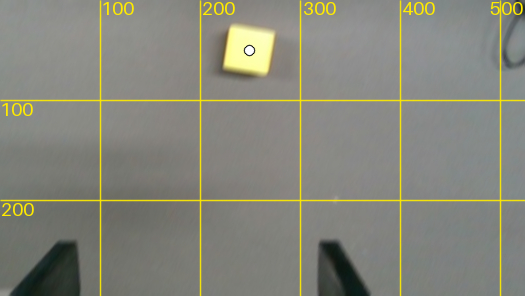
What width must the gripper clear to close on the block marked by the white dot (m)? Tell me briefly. About 0.059 metres.
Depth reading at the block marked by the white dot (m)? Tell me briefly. Around 0.473 metres.
